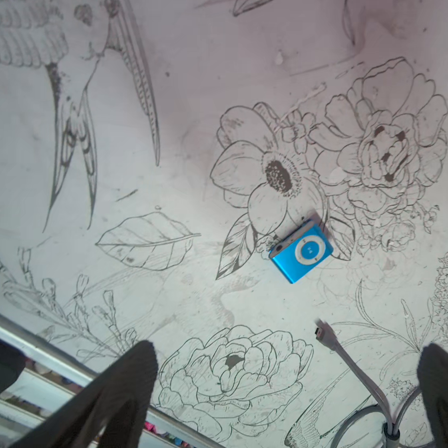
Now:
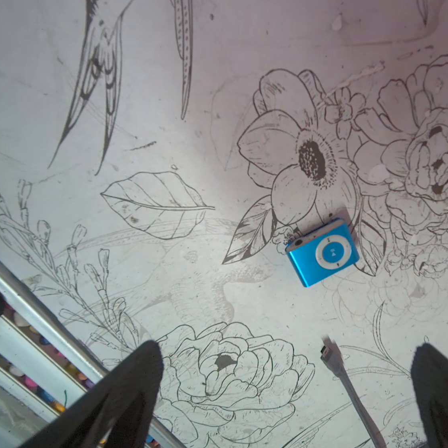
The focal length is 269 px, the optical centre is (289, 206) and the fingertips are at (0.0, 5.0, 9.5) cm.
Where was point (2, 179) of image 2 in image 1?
[2, 250]
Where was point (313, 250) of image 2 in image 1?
[293, 252]
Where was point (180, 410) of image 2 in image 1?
[202, 410]
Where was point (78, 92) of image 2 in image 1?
[58, 161]
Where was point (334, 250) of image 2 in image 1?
[310, 248]
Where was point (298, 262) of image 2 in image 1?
[281, 264]
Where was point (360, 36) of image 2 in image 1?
[300, 65]
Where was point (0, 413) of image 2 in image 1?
out of view
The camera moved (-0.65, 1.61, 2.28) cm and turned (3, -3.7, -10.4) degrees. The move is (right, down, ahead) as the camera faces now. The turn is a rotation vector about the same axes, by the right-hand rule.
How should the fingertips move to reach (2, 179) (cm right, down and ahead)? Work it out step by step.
Same point in image 1: (2, 250)
Lens distortion: small, but non-square pixels can throw off triangulation
Depth by eye ~ 13.8 cm
Right of the camera = (x - centre x) * depth / focal length = (2 - 289) * 13.8 / 269 = -14.7 cm
Down from the camera = (y - centre y) * depth / focal length = (179 - 206) * 13.8 / 269 = -1.4 cm
From the fingertips = (right, down, depth) - fingertips = (-14.7, -1.4, 13.8) - (0.0, 5.0, 9.5) = (-14.7, -6.4, 4.3) cm
Is that point where the fingertips would close? no
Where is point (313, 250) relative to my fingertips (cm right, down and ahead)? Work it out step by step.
Same point in image 1: (293, 252)
Lens distortion: small
Without the rotation = (293, 252) rotated by (-3, 3.7, 10.4) degrees = (301, 268)
Parallax in y = 268 - 250 = 18 px
Pixels from centre = 268 - 206 = 62 px
Depth = (focal length * move down - pixels from centre * move ahead) / parallax = (269 * 1.61 - 62 * 2.28) / 18 = (433.09 - 141.36) / 18 = 291.73 / 18 = 16.2 cm
Right of the camera ~ 1.4 cm
Down from the camera ~ 2.5 cm
From the fingertips = (right, down, depth) - fingertips = (1.4, 2.5, 16.2) - (0.0, 5.0, 9.5) = (1.4, -2.5, 6.7) cm
Is that point where the fingertips would close? no
